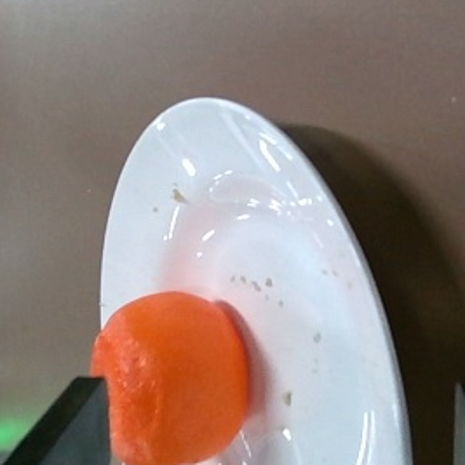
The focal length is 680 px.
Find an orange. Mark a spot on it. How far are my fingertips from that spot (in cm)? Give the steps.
Where the fingertips would meet: at (287, 403), depth ≈ 16.4 cm
Orange: at (171, 350), depth ≈ 27.3 cm
Ahead = object depth - fingertip depth = 27.3 - 16.4 = 10.9 cm
Right of the fingertips ≈ -5.4 cm
Down from the fingertips ≈ 1.9 cm
Total distance = √(ahead² + right² + down²) = √(10.9² + (-5.4)² + 1.9²) = 12.3 cm
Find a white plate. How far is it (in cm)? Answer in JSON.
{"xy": [225, 215], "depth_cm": 29.7}
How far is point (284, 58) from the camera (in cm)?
27.6
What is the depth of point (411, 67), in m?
0.22
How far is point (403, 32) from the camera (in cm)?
22.3
